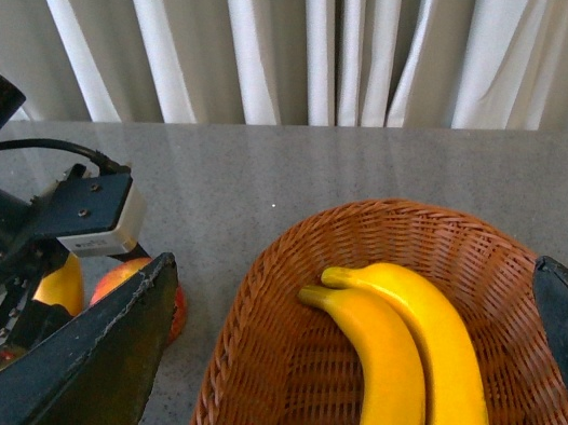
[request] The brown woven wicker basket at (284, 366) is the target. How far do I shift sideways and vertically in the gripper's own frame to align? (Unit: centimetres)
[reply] Left 3.4 cm, down 20.7 cm.
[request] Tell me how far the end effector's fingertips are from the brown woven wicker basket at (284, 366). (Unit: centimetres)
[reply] Approximately 24.2 cm.
